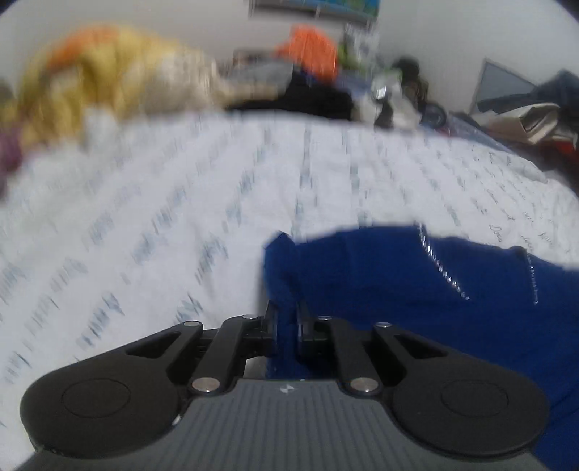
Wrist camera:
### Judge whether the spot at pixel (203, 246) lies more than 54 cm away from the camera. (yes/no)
no

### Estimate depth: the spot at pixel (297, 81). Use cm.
about 65.9 cm

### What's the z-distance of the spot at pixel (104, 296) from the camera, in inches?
about 6.9 in

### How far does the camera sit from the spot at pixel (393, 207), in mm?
about 294 mm

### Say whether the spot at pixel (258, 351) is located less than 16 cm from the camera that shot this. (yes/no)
yes

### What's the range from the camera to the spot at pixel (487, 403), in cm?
about 4.2 cm

